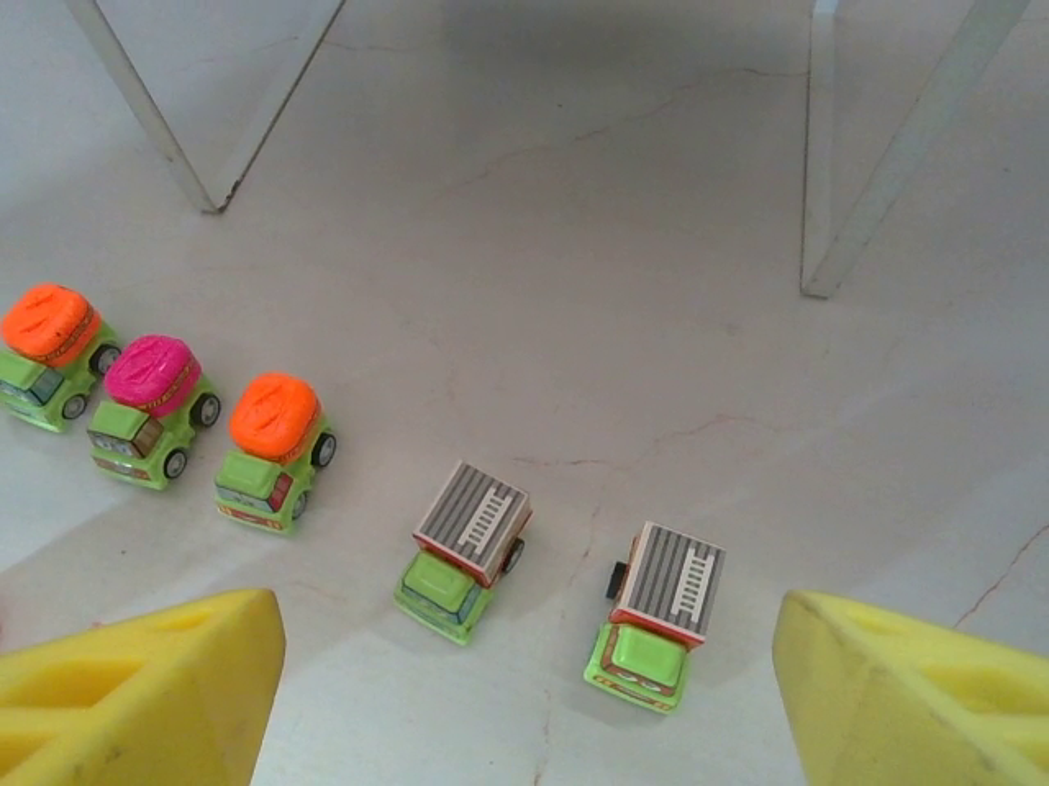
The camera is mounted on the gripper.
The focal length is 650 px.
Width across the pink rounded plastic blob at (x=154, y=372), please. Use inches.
1.0 in.

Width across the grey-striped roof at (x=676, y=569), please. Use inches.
1.0 in.

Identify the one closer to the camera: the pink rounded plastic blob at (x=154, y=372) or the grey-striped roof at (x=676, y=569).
The grey-striped roof.

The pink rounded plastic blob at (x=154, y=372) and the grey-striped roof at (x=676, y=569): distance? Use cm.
19.1 cm.

